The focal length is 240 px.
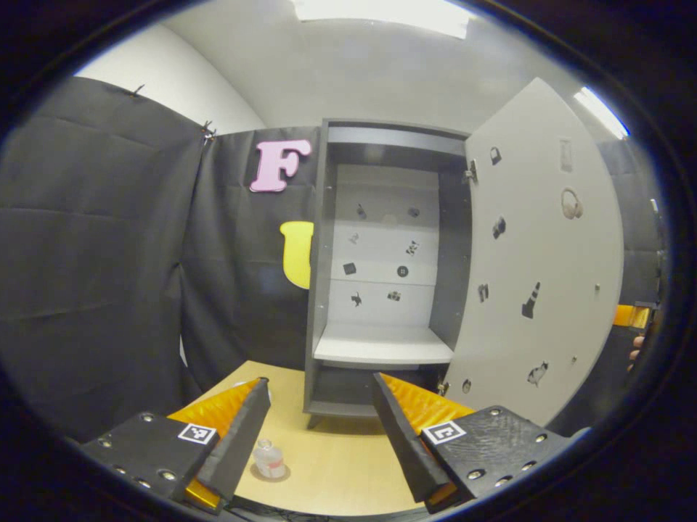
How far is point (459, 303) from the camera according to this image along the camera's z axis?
259mm

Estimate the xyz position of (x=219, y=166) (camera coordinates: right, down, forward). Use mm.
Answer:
(-309, -271, 464)

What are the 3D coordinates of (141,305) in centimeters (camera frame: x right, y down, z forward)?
(-41.9, 10.4, 32.5)

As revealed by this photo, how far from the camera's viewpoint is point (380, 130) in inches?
8.99

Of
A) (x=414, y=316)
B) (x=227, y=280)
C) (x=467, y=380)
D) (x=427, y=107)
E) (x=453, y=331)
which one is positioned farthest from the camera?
(x=427, y=107)

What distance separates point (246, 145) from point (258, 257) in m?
0.33

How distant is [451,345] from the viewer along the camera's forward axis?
25.7 cm

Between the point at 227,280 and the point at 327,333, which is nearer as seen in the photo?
the point at 327,333

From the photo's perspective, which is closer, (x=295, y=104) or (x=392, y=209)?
(x=392, y=209)

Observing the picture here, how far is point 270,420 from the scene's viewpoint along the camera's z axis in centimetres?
26.7

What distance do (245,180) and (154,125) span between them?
0.31 m

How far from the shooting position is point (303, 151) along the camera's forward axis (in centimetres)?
46.3

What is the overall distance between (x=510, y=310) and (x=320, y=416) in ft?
0.96

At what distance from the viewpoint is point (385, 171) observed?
0.36 m

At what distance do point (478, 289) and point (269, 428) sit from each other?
0.35m

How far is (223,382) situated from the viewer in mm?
344

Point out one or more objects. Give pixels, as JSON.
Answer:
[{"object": "table", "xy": [335, 479]}]

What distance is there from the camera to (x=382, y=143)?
231 millimetres
